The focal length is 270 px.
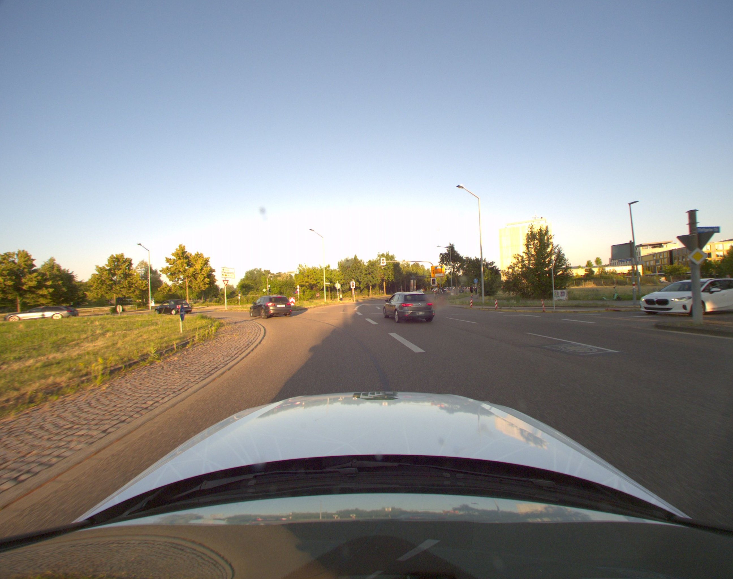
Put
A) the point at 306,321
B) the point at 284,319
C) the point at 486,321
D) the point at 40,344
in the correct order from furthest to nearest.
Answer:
the point at 284,319, the point at 306,321, the point at 486,321, the point at 40,344

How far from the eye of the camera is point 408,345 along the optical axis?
727cm

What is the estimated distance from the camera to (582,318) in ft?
40.2

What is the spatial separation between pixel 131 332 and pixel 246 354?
21.0 ft

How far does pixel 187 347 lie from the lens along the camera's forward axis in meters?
7.64

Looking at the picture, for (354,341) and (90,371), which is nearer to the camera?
(90,371)

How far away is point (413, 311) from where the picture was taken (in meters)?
11.7

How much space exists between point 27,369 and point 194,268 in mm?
44059

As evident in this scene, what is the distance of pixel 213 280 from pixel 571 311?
1983 inches

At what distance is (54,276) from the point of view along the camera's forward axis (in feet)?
147

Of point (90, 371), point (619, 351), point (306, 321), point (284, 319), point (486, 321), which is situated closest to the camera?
point (90, 371)

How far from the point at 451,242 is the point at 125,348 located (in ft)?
190

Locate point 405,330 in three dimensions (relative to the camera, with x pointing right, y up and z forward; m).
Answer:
(1.24, -1.54, 9.96)

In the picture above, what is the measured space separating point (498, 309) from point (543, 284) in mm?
12805

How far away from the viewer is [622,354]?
5761 millimetres

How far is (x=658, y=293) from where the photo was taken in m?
12.6

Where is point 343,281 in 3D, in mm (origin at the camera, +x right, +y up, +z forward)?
(-6503, 1442, 64160)

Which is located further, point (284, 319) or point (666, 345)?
point (284, 319)

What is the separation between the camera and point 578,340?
7370 mm

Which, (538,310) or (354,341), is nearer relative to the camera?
(354,341)

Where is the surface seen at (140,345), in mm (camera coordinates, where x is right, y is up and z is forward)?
(-6054, -1479, 7189)

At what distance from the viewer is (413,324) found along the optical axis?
1185cm

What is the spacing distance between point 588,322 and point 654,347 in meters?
4.87
